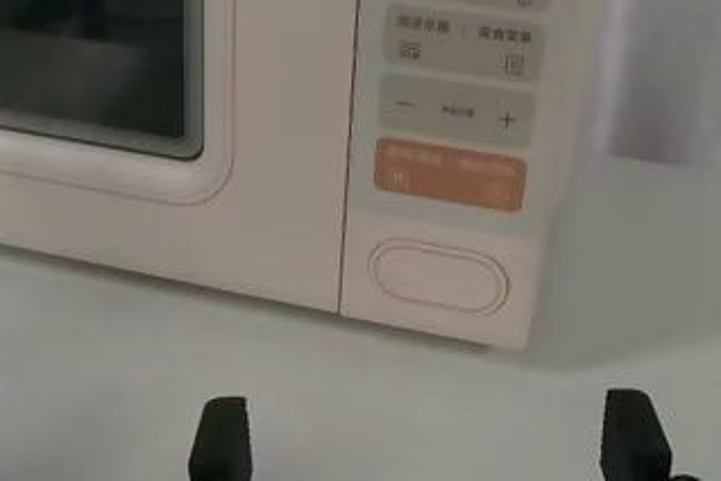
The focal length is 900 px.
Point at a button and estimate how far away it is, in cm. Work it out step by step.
Position in the image: (434, 275)
Opposite edges: (369, 263), (507, 288)
Size in the image = √((507 - 369)² + (288 - 263)²) = 140 px
Actual size ≈ 5.7 cm
Distance = focal length × actual size / size in the image = 900 × 5.7 / 140 = 36.6 cm
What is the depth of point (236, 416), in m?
0.165
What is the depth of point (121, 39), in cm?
36.4
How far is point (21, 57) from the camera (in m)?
0.379
